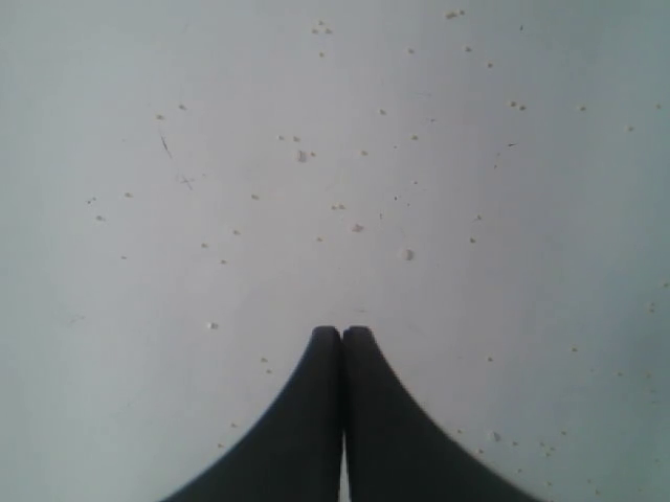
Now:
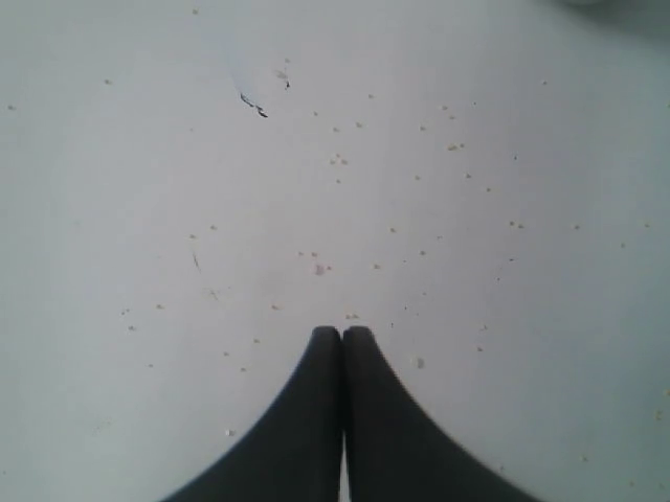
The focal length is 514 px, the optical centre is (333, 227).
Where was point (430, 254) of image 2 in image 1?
[424, 139]
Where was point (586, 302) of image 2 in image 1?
[589, 191]
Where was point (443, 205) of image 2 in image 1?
[439, 83]
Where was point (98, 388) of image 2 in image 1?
[68, 281]
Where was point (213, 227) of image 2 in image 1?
[181, 106]
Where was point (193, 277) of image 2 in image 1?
[162, 163]
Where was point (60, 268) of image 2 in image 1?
[14, 151]
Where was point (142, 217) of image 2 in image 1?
[101, 93]
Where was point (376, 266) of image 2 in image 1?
[364, 151]
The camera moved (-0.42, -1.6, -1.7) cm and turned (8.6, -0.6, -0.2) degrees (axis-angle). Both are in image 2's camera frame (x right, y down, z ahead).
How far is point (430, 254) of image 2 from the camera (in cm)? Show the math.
Same point in image 1: (424, 139)
Lens distortion: small
Without the rotation = (424, 139) rotated by (-8.6, 0.6, 0.2) degrees = (428, 217)
Parallax in y = 217 - 254 = -37 px
Pixels from centre = 217 - 227 = -10 px
Depth = (focal length × move down - pixels from centre × move ahead) / parallax = (514 × (-1.6) - (-10) × (-1.7)) / (-37) = (-822.4 - 17) / (-37) = -839.4 / (-37) = 22.7 cm
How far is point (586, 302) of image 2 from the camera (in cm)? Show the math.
Same point in image 1: (589, 191)
Lens distortion: small
Without the rotation = (589, 191) rotated by (-8.6, 0.6, 0.2) degrees = (596, 269)
Parallax in y = 269 - 302 = -33 px
Pixels from centre = 269 - 227 = 42 px
Depth = (focal length × move down - pixels from centre × move ahead) / parallax = (514 × (-1.6) - 42 × (-1.7)) / (-33) = (-822.4 - (-71.4)) / (-33) = -751 / (-33) = 22.8 cm
